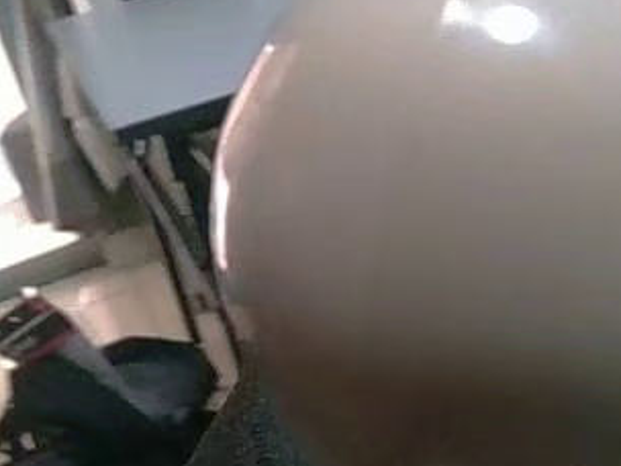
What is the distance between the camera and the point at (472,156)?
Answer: 2.2 inches.
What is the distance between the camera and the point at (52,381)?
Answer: 42.1 inches.
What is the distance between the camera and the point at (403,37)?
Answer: 2.3 inches.
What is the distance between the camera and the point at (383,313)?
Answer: 2.3 inches.
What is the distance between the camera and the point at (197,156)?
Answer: 29.7 inches.
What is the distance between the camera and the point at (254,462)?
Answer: 2.5 inches.
